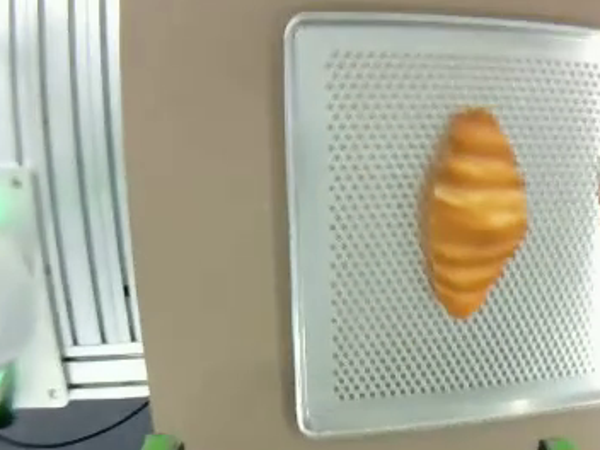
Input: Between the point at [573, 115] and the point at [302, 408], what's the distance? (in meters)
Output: approx. 0.300 meters
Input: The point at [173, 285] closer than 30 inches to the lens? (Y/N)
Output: Y
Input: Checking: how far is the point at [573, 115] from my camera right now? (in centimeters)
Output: approx. 42.6 centimeters
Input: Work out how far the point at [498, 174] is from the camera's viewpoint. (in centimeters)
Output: approx. 38.9 centimeters
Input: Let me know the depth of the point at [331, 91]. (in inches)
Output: approx. 16.2 inches
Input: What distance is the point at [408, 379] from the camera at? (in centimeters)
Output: approx. 46.1 centimeters
